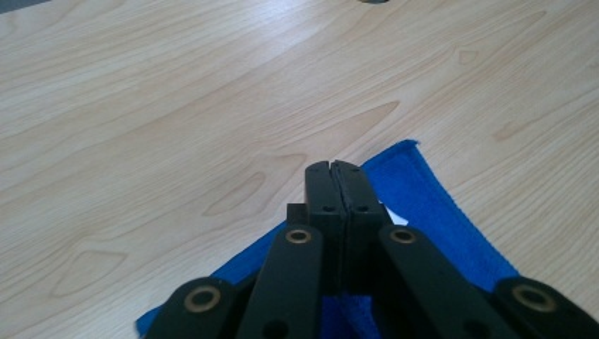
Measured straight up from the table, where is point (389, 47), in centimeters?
Approximately 0.0 cm

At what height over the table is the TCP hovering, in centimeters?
Approximately 4.5 cm

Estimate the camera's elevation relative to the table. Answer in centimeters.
Approximately 14.7 cm

